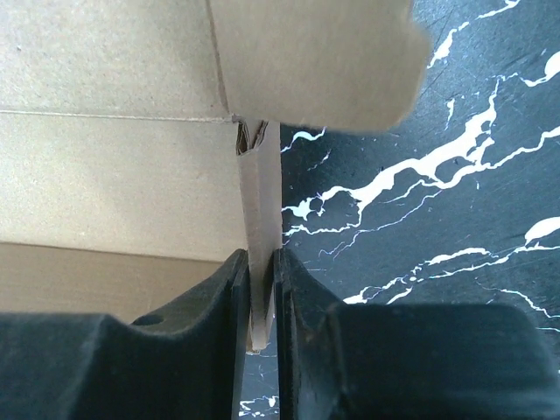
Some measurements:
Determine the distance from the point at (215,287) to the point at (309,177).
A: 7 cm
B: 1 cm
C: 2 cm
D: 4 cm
A

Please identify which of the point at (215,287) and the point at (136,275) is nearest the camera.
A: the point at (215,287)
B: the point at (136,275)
A

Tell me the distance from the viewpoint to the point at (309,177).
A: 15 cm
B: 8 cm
A

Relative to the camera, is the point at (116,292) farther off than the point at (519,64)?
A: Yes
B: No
A

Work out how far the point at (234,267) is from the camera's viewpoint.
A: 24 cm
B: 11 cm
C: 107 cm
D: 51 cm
B

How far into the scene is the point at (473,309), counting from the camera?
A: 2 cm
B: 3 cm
B

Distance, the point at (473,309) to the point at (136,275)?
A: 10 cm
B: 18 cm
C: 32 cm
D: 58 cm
B

